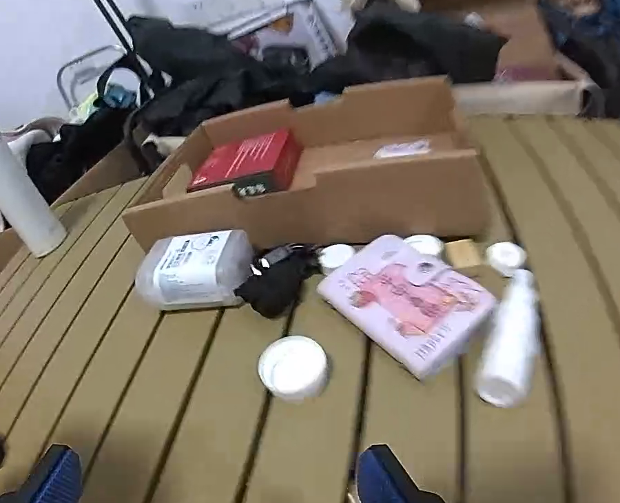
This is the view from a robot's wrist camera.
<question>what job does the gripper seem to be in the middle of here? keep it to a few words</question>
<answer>sorting or picking up tabletop items</answer>
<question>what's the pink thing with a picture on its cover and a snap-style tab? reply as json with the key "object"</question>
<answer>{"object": "notebook"}</answer>
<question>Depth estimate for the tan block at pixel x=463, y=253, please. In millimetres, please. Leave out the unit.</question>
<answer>293</answer>
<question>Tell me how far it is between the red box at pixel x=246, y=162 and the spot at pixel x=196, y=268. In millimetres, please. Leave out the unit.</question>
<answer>171</answer>
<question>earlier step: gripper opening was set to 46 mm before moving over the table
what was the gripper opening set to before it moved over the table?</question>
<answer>46 mm</answer>
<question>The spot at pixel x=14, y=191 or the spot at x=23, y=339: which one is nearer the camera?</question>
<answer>spot at x=23, y=339</answer>
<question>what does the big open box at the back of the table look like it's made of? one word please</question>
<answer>cardboard</answer>
